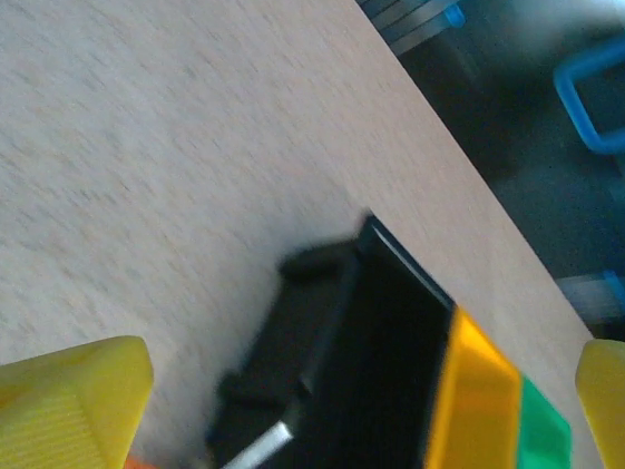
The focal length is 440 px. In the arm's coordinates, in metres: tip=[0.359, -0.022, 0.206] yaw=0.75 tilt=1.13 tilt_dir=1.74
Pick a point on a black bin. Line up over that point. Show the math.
Black bin: pixel (368, 348)
Going straight down, the gripper lands at: (68, 365)
Gap right in the image ≈ 0.217 m
Gap up in the image ≈ 0.020 m
Image right, in the arm's axes = (cos(yaw), sin(yaw)) = (cos(0.75), sin(0.75)) = (0.732, 0.682)
Image up, in the arm's axes = (-sin(yaw), cos(yaw)) = (-0.682, 0.732)
Move = gap right × image right + gap up × image up = 0.217 × (0.732, 0.682) + 0.020 × (-0.682, 0.732) = (0.145, 0.163) m
Goal = tip + move = (0.359, -0.022) + (0.145, 0.163) = (0.504, 0.141) m
Distance to move = √(0.145² + 0.163²) = 0.218 m
Lined up before the move (within 0.02 m)? 0.218 ≥ 0.02, so no
